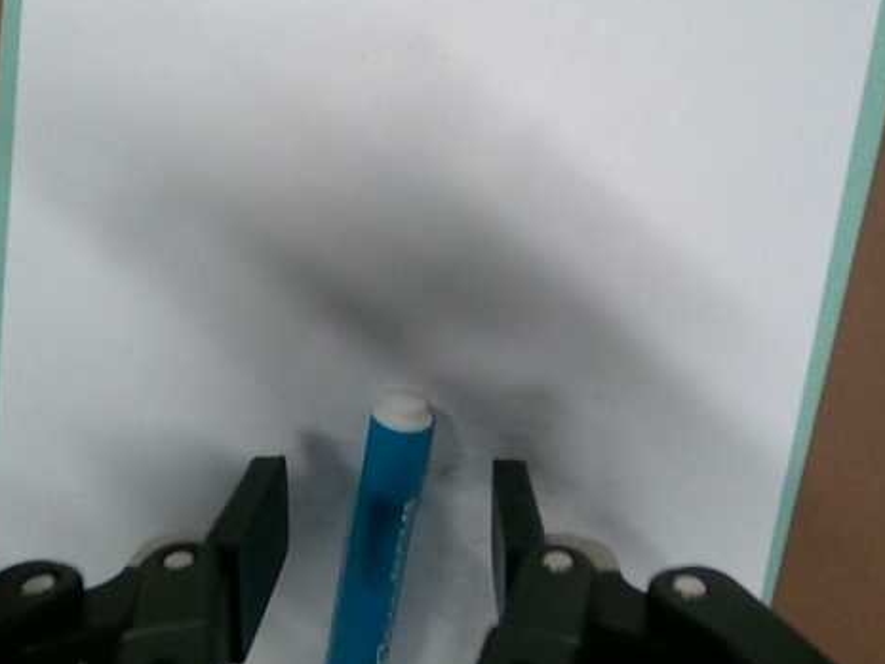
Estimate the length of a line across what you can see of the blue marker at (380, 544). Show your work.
Actual size ≈ 1.4 cm
Edge pixels: (349, 538), (405, 549)
Size in pixels = √((405 − 349)² + (549 − 538)²) = 57 px
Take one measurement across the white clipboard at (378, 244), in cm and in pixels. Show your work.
Actual size ≈ 21.0 cm
Edge pixels: (9, 202), (822, 295)
Size in pixels = √((822 − 9)² + (295 − 202)²) = 818 px
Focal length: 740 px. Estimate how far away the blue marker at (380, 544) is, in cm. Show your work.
Distance from the camera = focal length × actual size ÷ size in pixels = 740 × 1.4 ÷ 57 = 18.2 cm
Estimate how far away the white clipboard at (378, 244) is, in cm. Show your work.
Distance from the camera = focal length × actual size ÷ size in pixels = 740 × 21.0 ÷ 818 = 19.0 cm
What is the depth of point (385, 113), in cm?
18.4
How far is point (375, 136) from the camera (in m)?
0.185
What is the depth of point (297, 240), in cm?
18.8
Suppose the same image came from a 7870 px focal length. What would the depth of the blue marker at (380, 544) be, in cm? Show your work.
Distance from the camera = focal length × actual size ÷ size in pixels = 7870 × 1.4 ÷ 57 = 193.3 cm
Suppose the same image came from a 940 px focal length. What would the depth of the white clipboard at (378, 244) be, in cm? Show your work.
Distance from the camera = focal length × actual size ÷ size in pixels = 940 × 21.0 ÷ 818 = 24.1 cm
